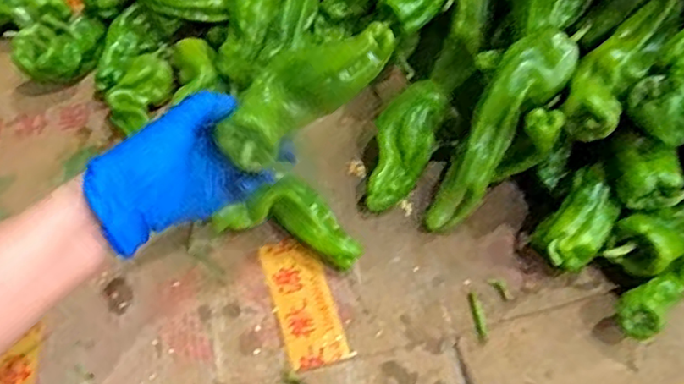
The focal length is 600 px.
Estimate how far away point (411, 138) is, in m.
0.544
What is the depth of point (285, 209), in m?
0.501
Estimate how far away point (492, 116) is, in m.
0.497
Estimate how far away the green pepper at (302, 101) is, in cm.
43.3
